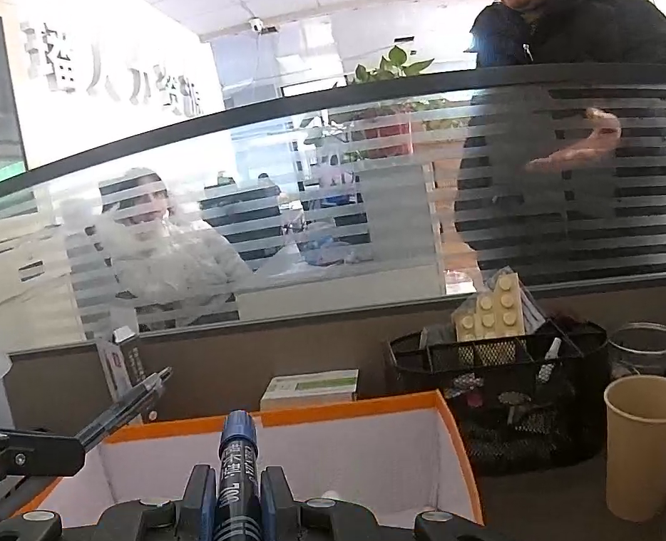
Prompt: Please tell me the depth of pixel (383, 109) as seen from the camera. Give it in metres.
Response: 0.499 metres

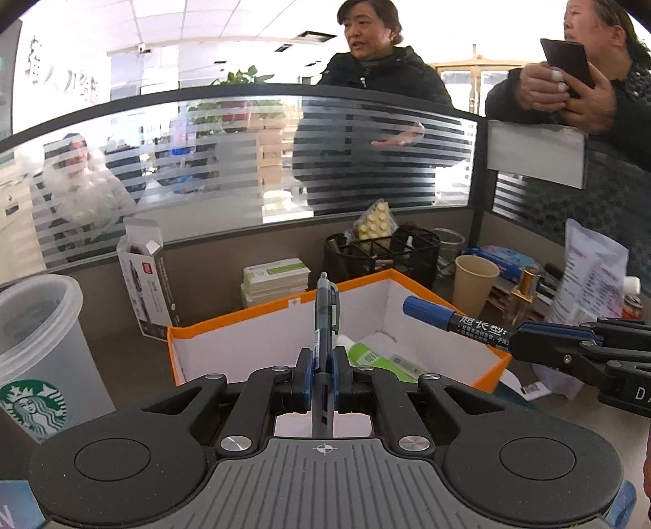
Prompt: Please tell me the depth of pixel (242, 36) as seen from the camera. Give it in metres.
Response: 3.232 metres

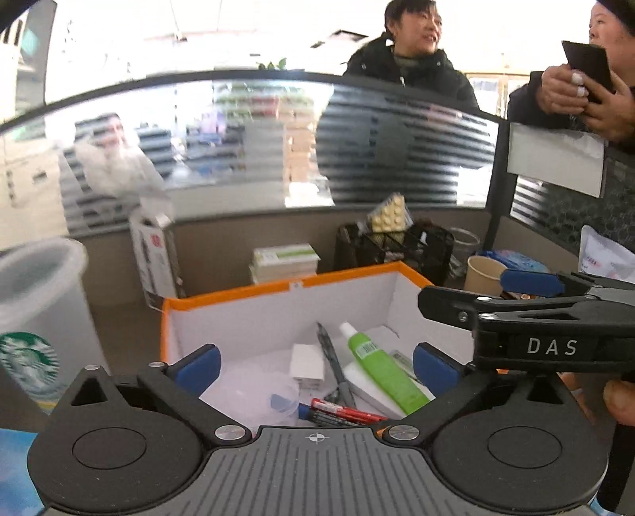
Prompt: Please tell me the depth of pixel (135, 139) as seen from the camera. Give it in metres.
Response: 0.327 metres

